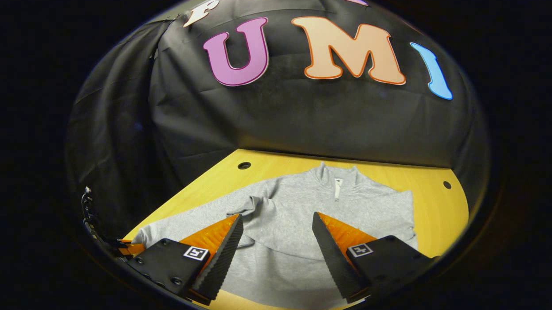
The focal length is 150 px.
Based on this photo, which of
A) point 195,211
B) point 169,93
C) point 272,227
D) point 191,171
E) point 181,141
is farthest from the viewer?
point 191,171

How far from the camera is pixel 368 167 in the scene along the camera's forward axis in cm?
43.4

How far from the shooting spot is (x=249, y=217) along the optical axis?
0.281 m

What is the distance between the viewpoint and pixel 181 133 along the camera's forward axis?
59.9 cm

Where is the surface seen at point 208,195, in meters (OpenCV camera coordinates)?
(-0.218, 0.145, 0.404)

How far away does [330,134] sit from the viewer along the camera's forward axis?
45.3 centimetres

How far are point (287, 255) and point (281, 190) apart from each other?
0.647ft

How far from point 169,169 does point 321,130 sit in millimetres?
915

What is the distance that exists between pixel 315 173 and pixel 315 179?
2.8 cm

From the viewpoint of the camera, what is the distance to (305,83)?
1.300 ft

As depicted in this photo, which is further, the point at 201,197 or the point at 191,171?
the point at 191,171

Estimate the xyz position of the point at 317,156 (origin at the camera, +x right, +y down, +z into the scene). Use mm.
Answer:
(160, 9, 537)

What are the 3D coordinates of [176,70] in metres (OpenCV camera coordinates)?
(-0.447, -0.434, 0.410)

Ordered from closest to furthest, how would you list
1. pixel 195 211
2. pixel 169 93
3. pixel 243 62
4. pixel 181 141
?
pixel 195 211, pixel 243 62, pixel 169 93, pixel 181 141

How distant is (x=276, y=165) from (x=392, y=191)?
0.403 metres

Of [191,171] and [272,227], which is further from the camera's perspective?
[191,171]

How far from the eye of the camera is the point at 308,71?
0.365m

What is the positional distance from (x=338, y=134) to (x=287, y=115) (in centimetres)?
19.0

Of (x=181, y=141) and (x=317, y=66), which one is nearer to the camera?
(x=317, y=66)

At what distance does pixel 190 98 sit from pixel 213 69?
18.3cm

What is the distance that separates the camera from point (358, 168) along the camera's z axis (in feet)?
1.443

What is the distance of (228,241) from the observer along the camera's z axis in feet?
0.285

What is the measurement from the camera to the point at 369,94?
336 millimetres
